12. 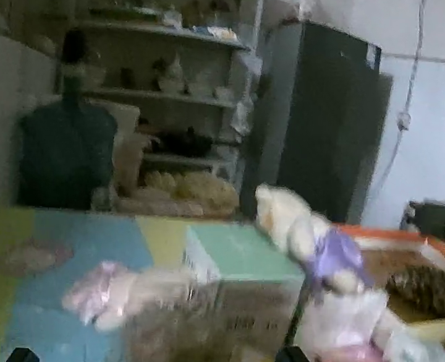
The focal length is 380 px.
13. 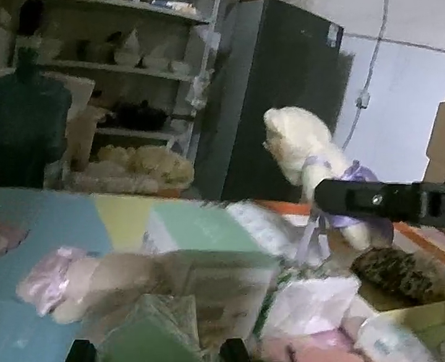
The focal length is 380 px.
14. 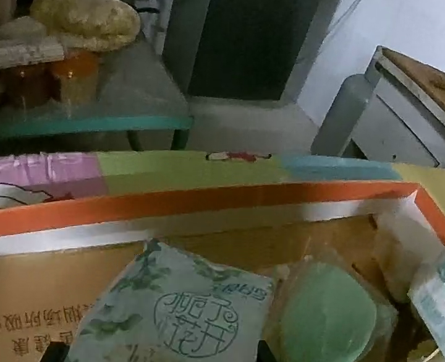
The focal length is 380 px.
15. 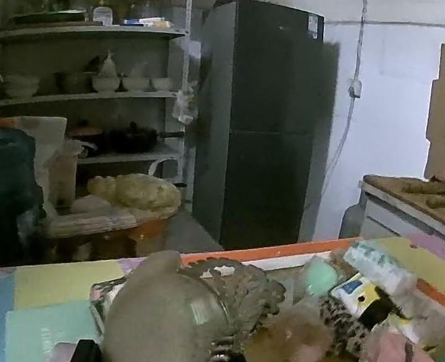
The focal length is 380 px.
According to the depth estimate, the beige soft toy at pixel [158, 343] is 9 centimeters from the camera.
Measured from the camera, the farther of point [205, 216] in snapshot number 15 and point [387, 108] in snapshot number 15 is point [205, 216] in snapshot number 15.
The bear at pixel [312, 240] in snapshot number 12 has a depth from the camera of 25 centimeters.
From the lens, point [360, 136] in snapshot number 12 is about 226 centimeters away.
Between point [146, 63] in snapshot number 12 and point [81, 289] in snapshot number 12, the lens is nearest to point [81, 289] in snapshot number 12.
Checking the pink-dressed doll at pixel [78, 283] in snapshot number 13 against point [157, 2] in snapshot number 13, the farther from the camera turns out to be point [157, 2] in snapshot number 13.
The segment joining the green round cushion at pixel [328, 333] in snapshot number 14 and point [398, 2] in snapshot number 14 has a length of 186 centimeters.
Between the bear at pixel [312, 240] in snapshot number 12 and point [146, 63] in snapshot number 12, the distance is 212 centimeters.
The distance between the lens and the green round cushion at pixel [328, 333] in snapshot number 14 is 14 centimeters.
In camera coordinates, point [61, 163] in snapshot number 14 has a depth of 21 centimeters.
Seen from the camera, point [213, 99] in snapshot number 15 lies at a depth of 217 centimeters.
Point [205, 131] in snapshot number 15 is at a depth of 229 centimeters.
